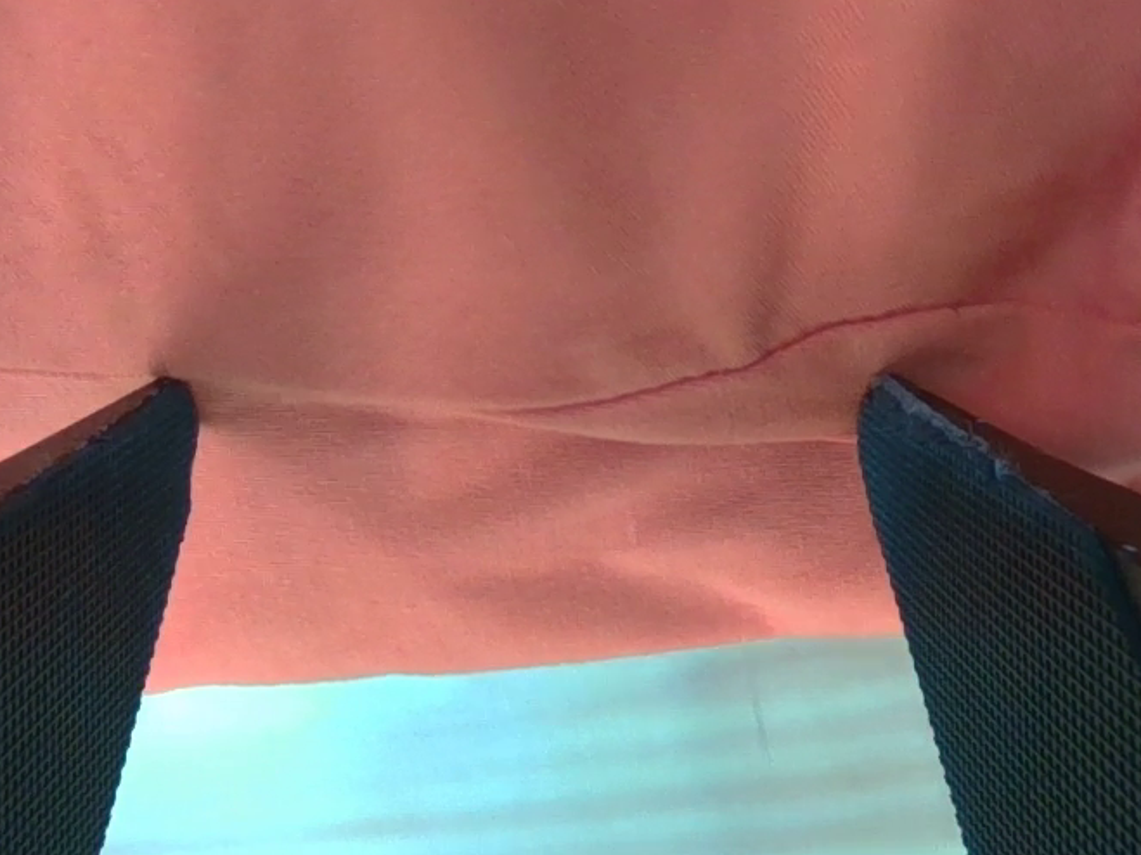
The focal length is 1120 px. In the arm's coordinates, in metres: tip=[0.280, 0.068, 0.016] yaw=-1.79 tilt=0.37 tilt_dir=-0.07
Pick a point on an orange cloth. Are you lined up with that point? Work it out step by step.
Orange cloth: at (518, 54)
Where the gripper would land: (533, 392)
Gap right in the image ≈ -0.001 m
Gap up in the image ≈ 0.047 m
Image right, in the arm's axes = (cos(yaw), sin(yaw)) = (cos(-1.79), sin(-1.79)) = (-0.217, -0.976)
Image up, in the arm's axes = (-sin(yaw), cos(yaw)) = (0.976, -0.217)
Move = gap right * image right + gap up * image up = -0.001 * (-0.217, -0.976) + 0.047 * (0.976, -0.217) = (0.046, -0.009) m
New position = tip + move = (0.280, 0.068) + (0.046, -0.009) = (0.326, 0.059) m
Length of the move = sqrt(0.046^2 + (-0.009)^2) = 0.047 m
Lined up (within 0.02 m)? 0.047 >= 0.02, so no
